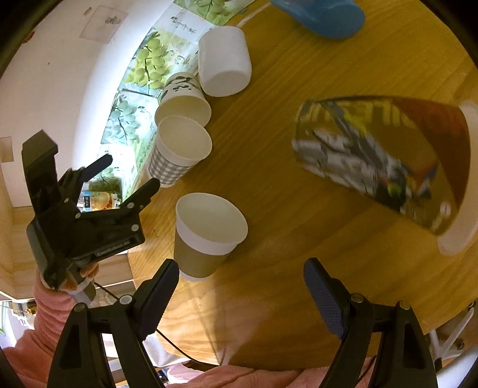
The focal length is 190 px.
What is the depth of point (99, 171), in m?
0.191
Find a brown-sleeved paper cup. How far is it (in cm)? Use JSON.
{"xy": [211, 226], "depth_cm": 15.9}
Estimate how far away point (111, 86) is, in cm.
23.7
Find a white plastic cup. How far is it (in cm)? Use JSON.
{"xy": [224, 59], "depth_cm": 14.2}
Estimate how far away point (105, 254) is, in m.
0.128
